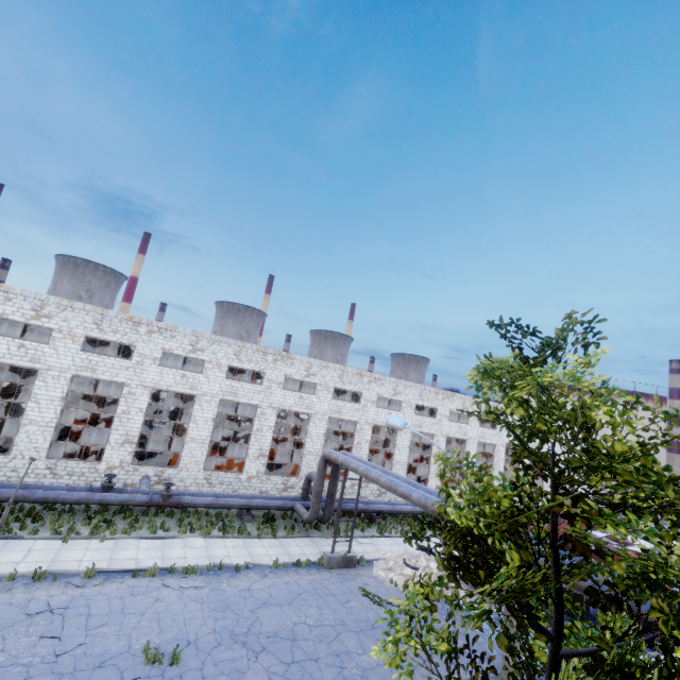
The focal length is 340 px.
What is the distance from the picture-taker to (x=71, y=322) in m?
21.4

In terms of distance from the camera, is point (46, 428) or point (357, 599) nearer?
point (357, 599)

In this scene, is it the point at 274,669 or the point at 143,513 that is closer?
the point at 274,669

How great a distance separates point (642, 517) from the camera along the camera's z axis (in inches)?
179

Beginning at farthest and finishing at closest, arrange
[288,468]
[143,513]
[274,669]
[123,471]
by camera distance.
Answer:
[288,468] → [123,471] → [143,513] → [274,669]

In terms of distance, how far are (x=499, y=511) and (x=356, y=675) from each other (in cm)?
989

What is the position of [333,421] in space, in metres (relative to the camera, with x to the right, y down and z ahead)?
(-1.43, 16.79, 70.25)

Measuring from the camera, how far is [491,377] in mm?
5852

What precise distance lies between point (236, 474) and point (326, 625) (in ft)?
46.8

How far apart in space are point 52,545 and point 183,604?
7043 mm

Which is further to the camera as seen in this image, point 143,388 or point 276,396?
point 276,396

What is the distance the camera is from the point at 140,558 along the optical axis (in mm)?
14922

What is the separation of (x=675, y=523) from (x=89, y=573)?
17.5 meters

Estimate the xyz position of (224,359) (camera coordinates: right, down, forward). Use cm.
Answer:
(-861, 147, 2539)

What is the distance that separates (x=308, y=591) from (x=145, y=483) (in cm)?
1232

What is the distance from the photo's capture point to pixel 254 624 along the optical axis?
1208cm

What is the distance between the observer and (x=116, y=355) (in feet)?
124

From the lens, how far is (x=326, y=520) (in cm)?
2053

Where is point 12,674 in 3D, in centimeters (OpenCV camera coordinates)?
(-831, 847, 862)

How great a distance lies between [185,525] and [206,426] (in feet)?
23.7

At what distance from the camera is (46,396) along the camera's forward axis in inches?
808

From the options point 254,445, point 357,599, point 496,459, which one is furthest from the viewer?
point 496,459

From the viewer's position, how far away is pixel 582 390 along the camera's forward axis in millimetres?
5039
